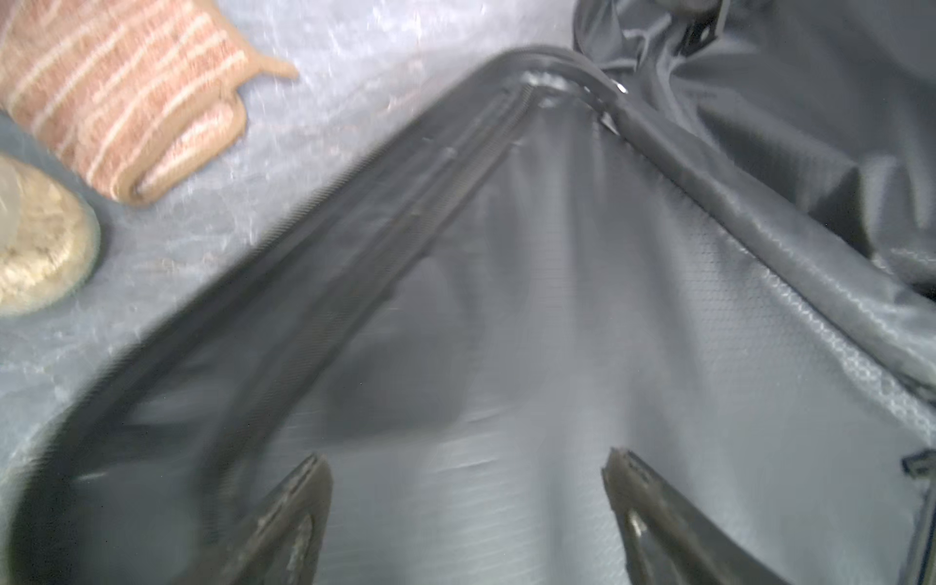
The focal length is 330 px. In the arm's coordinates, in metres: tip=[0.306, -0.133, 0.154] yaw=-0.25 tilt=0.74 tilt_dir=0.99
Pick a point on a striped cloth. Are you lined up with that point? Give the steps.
Striped cloth: pixel (126, 96)
Spot straight below the gripper: (407, 417)
Offset right in the image ≈ -0.177 m
Offset up in the image ≈ 0.181 m
Image right, in the arm's axes = (cos(yaw), sin(yaw)) = (cos(-0.25), sin(-0.25)) = (0.969, -0.247)
Image up, in the arm's axes = (-sin(yaw), cos(yaw)) = (0.247, 0.969)
Move = offset right * image right + offset up * image up = -0.177 * (0.969, -0.247) + 0.181 * (0.247, 0.969) = (-0.127, 0.219) m
Target = tip + move = (0.306, -0.133) + (-0.127, 0.219) = (0.179, 0.086) m
Distance to move = sqrt((-0.127)^2 + 0.219^2) = 0.253 m
Lined up (within 0.02 m)? 0.253 >= 0.02, so no
